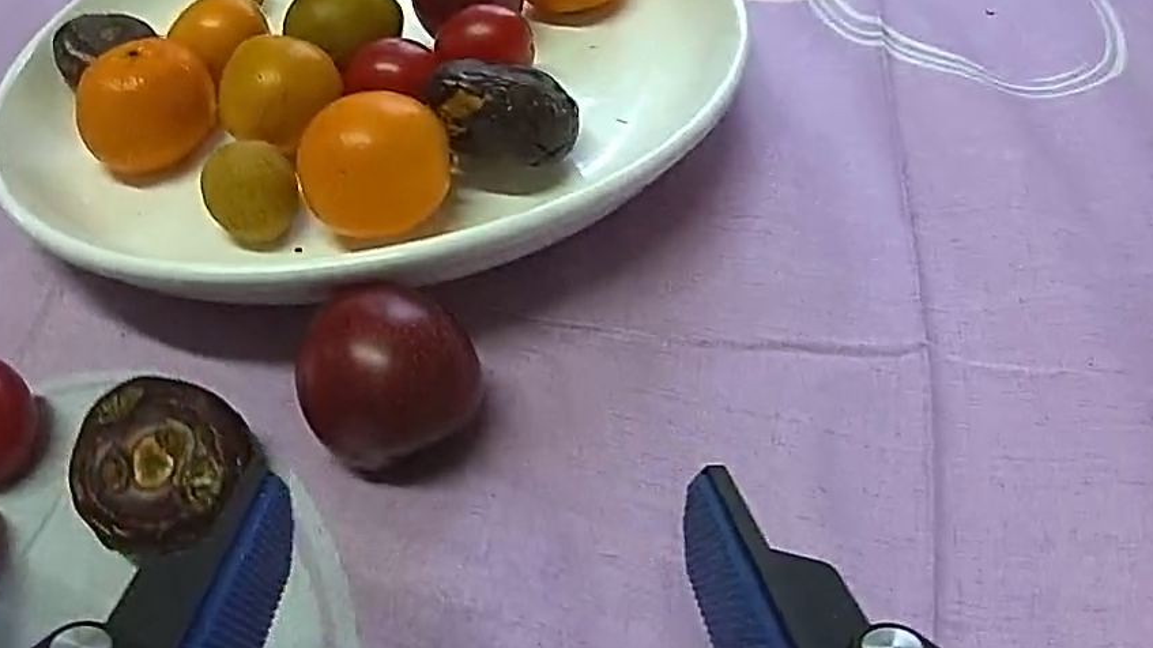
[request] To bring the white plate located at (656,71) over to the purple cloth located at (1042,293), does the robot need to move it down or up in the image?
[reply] Down.
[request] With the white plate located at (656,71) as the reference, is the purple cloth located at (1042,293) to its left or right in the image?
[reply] Right.
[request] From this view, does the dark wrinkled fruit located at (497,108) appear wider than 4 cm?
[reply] No.
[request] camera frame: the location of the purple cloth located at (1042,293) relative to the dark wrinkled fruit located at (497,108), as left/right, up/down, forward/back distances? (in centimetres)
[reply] Right by 14.9 cm / down by 4.8 cm / back by 1.9 cm.
